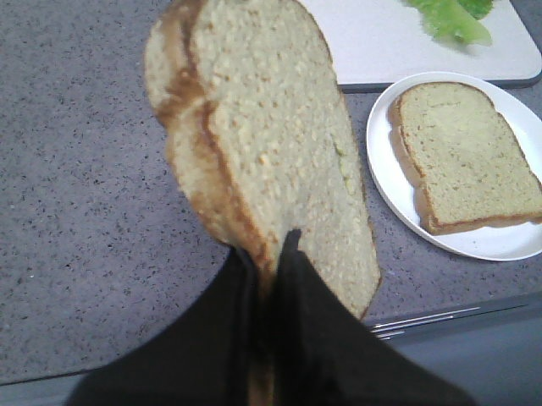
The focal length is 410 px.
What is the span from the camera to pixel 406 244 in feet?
1.069

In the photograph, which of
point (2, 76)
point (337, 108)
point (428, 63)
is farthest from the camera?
point (428, 63)

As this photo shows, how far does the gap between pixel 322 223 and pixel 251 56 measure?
0.199 ft

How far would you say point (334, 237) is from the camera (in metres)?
0.152

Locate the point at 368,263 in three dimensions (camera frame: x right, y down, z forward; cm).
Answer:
(4.1, 3.4, 17.7)

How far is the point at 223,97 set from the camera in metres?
0.107

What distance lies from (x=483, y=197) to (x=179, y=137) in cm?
29.6

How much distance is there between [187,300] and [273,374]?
18.4 centimetres

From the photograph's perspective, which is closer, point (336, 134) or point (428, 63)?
point (336, 134)

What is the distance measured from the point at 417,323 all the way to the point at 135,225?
0.214 meters

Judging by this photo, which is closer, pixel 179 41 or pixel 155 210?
pixel 179 41

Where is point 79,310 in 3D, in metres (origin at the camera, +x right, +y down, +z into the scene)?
(-0.123, 0.081, 0.268)

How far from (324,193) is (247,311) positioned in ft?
0.212

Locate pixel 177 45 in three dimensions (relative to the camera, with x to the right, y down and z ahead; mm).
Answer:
(-23, -34, 102)

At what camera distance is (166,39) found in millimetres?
104

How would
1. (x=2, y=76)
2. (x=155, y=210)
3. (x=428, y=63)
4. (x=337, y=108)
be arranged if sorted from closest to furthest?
(x=337, y=108), (x=155, y=210), (x=2, y=76), (x=428, y=63)

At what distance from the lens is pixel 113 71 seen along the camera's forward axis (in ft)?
1.180

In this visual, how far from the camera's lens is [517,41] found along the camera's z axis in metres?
0.455

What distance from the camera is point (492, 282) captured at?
0.322 m

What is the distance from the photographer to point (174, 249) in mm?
296

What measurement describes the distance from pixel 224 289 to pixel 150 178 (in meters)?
0.241

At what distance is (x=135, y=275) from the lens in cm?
28.4

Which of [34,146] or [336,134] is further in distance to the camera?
[34,146]
